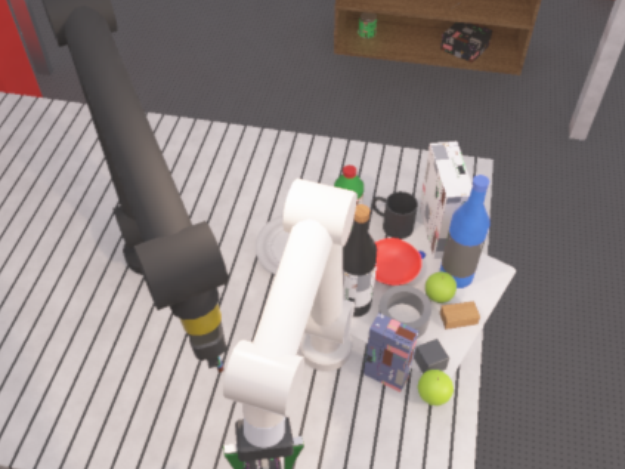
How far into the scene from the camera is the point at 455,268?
149.8 cm

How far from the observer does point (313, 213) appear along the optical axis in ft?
3.327

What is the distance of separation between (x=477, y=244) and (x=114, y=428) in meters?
0.800

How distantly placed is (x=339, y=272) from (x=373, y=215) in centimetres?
52.8

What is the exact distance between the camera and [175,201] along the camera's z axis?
0.974 meters

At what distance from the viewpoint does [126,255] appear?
5.128 feet

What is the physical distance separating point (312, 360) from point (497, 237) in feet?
4.896

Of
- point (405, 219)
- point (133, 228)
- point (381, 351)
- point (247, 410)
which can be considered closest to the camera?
point (247, 410)

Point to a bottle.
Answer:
(467, 235)

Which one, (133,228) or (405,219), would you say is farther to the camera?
(405,219)

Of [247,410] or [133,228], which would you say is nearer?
[247,410]

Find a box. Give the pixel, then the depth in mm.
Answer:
(390, 352), 1303 mm

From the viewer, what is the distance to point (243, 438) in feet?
3.393

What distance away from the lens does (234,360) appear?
3.096 ft

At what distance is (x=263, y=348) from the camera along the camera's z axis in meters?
0.956

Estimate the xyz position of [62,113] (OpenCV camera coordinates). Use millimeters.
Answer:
(-686, -333, 1919)

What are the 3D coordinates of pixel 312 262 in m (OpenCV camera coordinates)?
(0.000, 0.040, 0.999)

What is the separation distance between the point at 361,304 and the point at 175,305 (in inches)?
22.91

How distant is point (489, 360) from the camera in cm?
236.4
